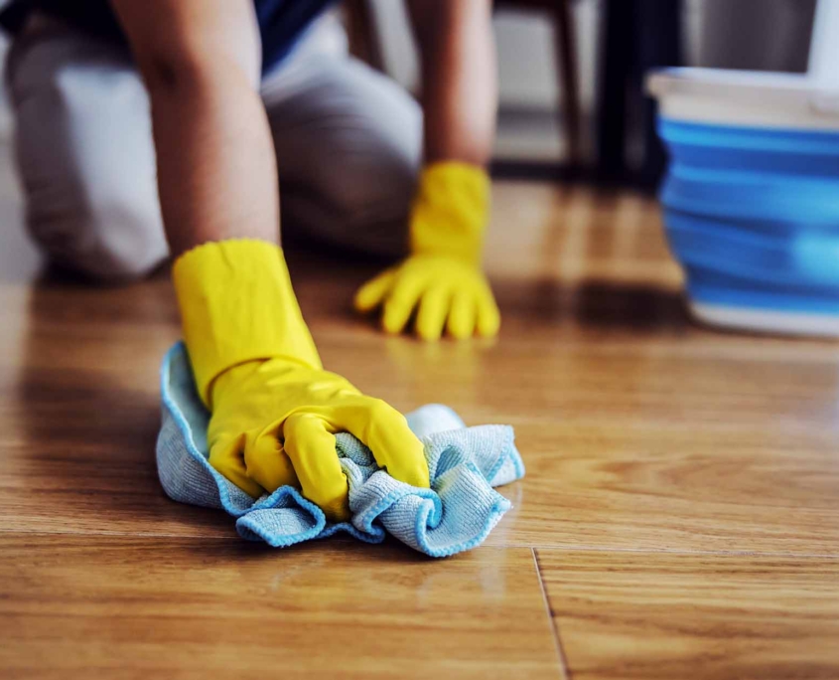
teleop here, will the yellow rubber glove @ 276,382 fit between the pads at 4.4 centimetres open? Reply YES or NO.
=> NO
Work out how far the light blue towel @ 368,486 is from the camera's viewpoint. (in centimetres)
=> 98.5
